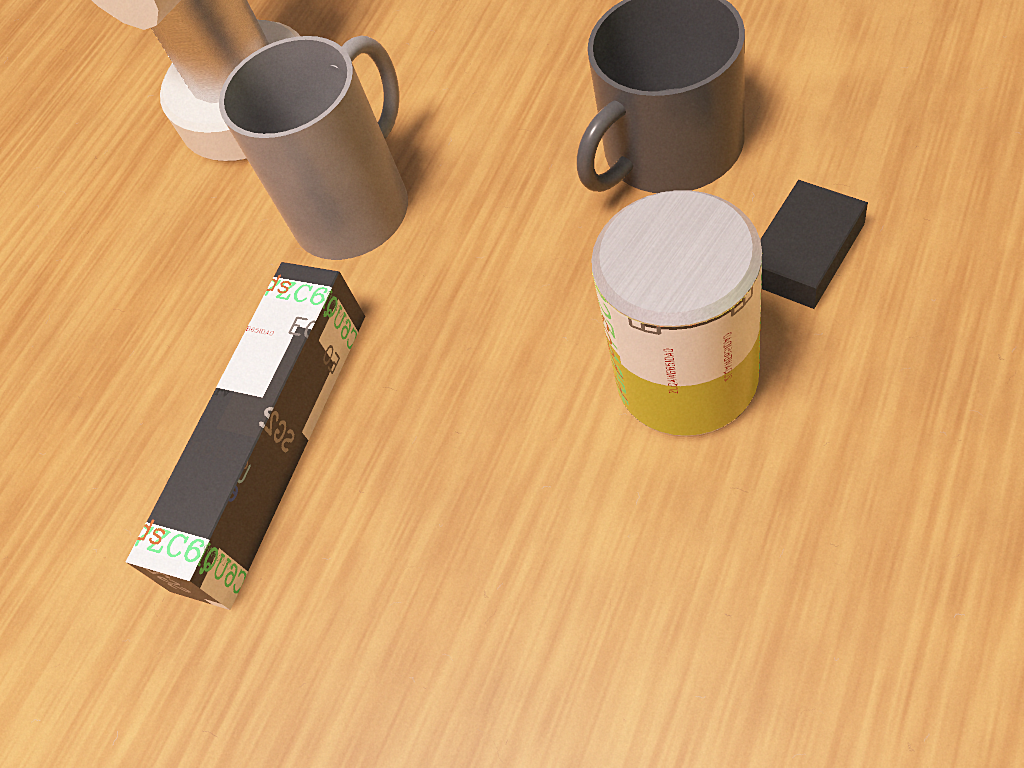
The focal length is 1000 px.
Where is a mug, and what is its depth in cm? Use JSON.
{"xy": [327, 155], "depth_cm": 54.7}
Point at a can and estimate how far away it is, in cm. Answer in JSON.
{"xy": [681, 309], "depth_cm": 42.0}
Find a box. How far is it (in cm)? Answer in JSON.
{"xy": [809, 242], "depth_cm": 53.2}
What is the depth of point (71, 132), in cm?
73.2
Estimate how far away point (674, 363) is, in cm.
44.8
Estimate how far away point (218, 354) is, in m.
0.60
